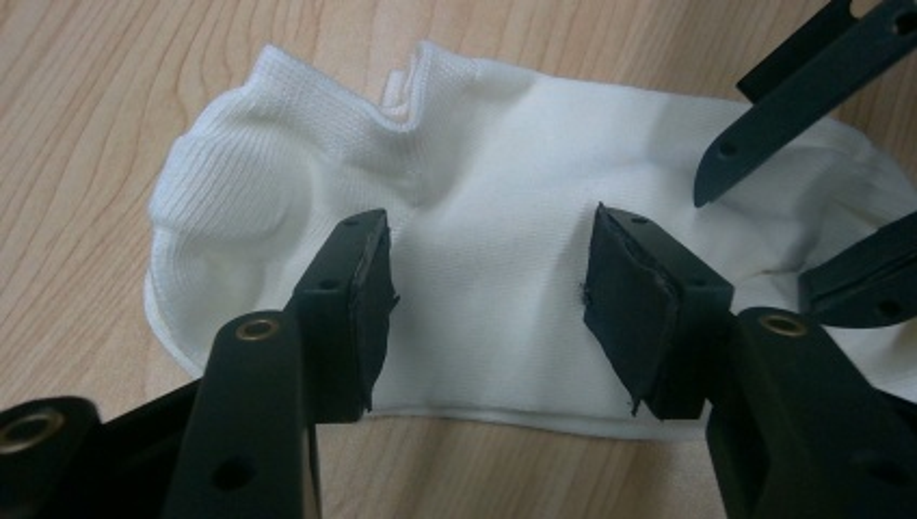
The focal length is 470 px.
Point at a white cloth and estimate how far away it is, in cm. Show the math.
Location: (492, 152)
Endpoints: (491, 420), (557, 78)
Size in the image = sqrt((557 - 491)^2 + (420 - 78)^2) = 348 px
Physical size ≈ 8.0 cm
Distance = focal length * physical size / size in the image = 470 * 8.0 / 348 = 10.8 cm
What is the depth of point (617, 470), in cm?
10.0
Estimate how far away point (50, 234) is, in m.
0.124
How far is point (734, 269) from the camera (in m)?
0.093
